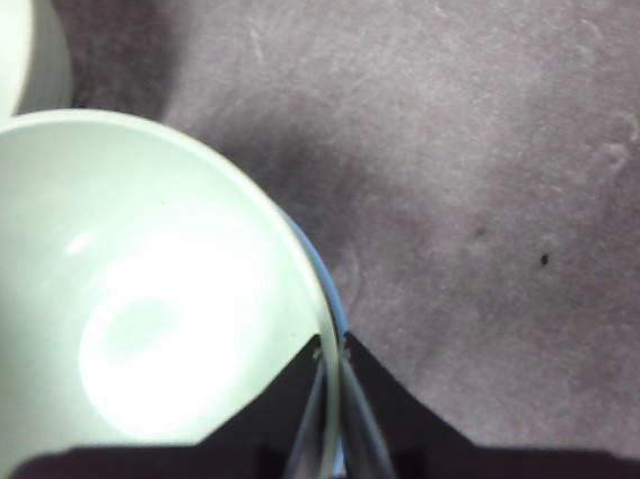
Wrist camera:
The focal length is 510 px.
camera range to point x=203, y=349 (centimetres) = 17.0
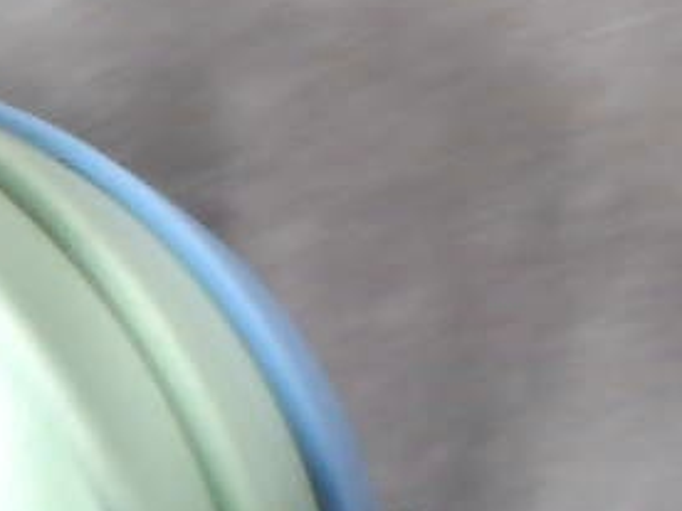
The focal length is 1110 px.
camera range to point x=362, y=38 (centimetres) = 22.7
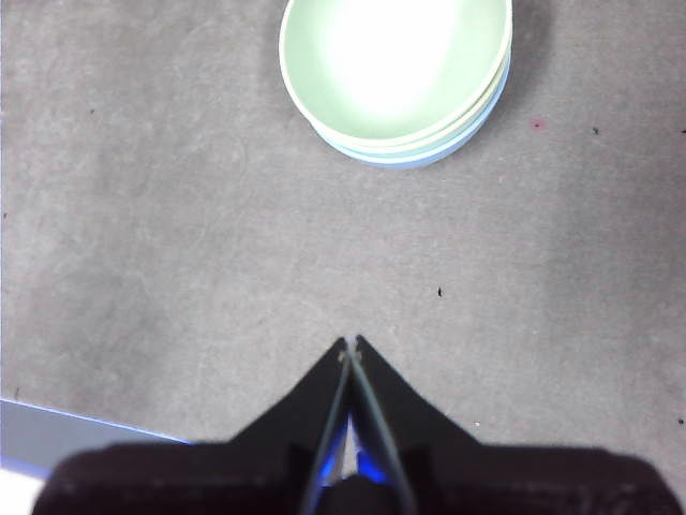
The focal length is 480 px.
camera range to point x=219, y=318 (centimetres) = 36.6
